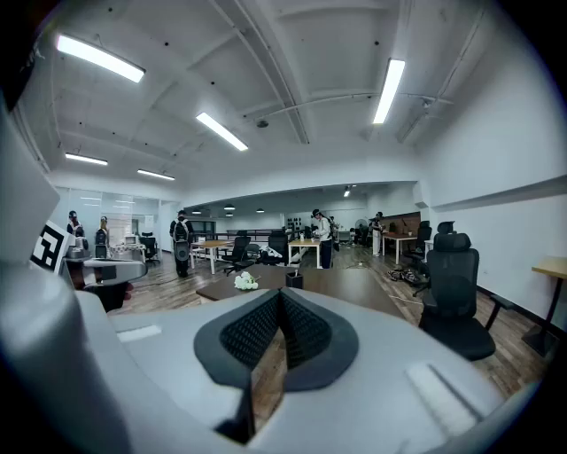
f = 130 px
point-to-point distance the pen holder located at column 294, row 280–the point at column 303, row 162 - 3.69 m
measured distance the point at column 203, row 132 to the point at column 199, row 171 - 2.72 m
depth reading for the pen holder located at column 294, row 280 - 0.93 m
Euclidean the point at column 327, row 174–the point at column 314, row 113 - 1.61 m
